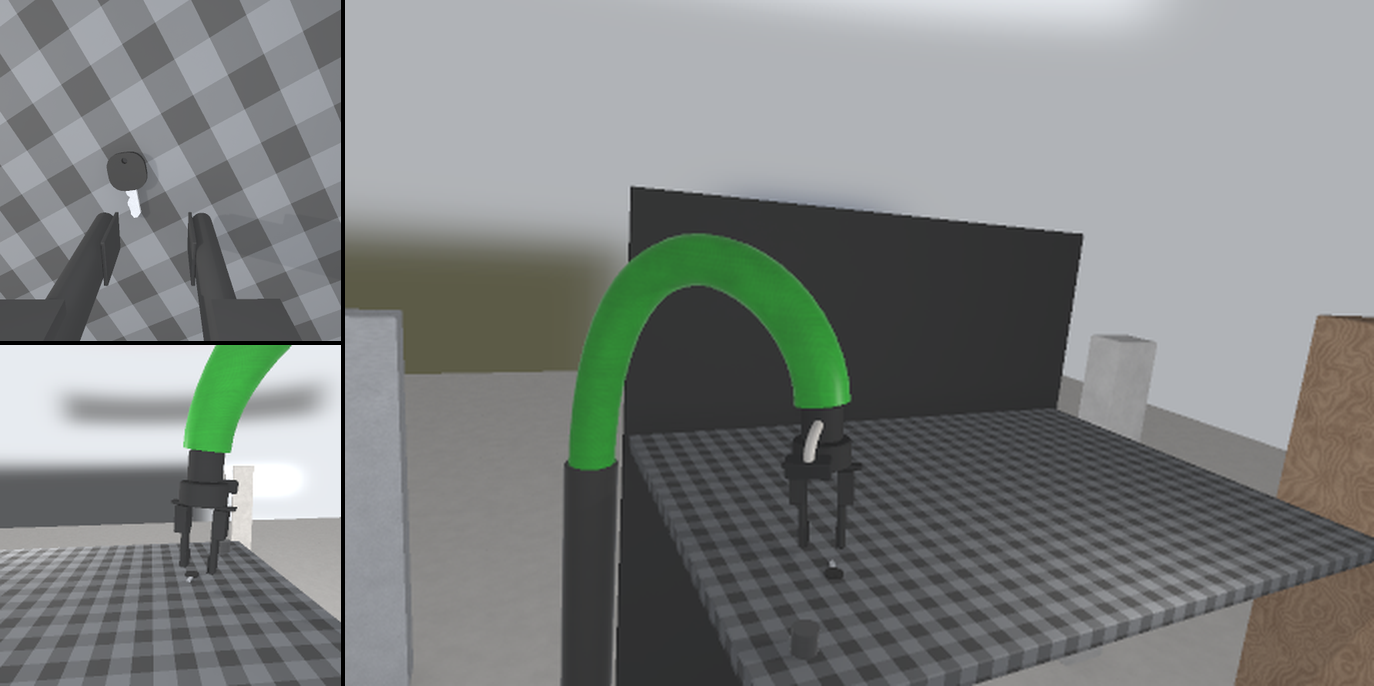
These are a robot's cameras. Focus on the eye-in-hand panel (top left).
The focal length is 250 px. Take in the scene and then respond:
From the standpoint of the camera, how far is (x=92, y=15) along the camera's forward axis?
0.468ft

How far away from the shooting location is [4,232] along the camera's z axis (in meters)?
0.19

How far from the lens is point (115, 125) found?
15.8 centimetres

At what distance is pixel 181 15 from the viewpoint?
138mm

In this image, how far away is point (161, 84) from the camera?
0.15 metres

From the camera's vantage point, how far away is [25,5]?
0.14 metres

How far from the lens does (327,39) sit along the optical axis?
13.5 cm

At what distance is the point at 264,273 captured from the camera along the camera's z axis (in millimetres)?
176

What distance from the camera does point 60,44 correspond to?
5.85 inches
